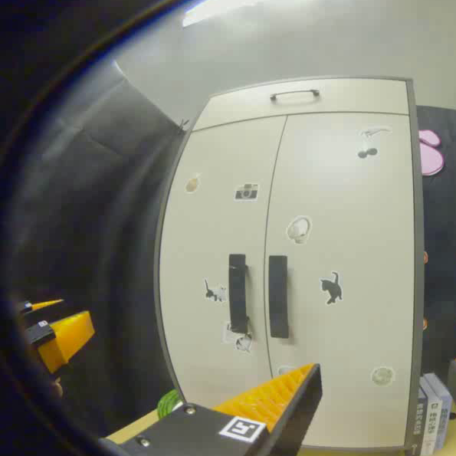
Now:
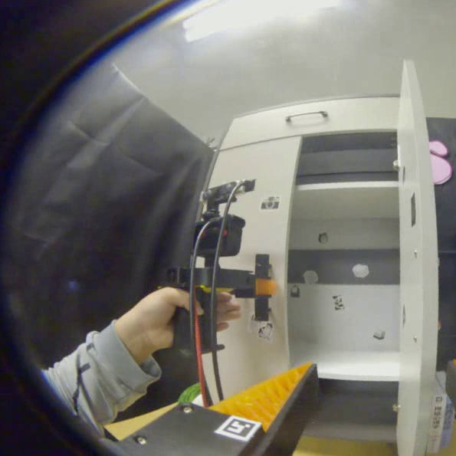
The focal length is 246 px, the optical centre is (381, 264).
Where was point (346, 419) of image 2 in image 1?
hidden
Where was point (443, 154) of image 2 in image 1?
[434, 144]
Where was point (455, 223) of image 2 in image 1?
[444, 217]
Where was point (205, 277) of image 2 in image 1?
moved
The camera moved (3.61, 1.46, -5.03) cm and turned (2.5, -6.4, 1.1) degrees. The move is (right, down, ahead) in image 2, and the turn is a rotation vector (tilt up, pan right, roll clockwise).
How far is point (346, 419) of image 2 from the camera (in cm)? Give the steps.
Same point in image 1: hidden, so can't triangulate
Depth by eye ≈ 59.9 cm
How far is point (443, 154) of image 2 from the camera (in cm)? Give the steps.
Same point in image 1: (434, 144)
Lens distortion: too large to triangulate
Depth by eye ≈ 84.8 cm
